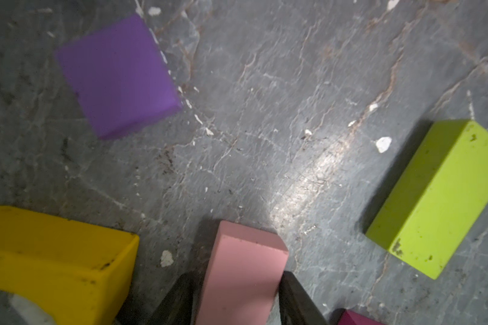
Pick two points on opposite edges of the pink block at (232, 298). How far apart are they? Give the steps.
Physical size ≈ 2.9 cm
Edge pixels: (202, 290), (270, 309)
Size in the image = √((270 - 202)² + (309 - 290)²) = 71 px
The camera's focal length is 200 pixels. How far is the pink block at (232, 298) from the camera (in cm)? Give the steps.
Distance from the camera = focal length · physical size / size in the image = 200 · 2.9 / 71 = 8.2 cm
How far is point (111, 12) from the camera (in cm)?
7.7
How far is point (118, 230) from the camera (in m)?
0.087
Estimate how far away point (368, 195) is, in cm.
9.8
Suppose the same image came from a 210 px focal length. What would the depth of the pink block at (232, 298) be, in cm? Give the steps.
Distance from the camera = focal length · physical size / size in the image = 210 · 2.9 / 71 = 8.6 cm
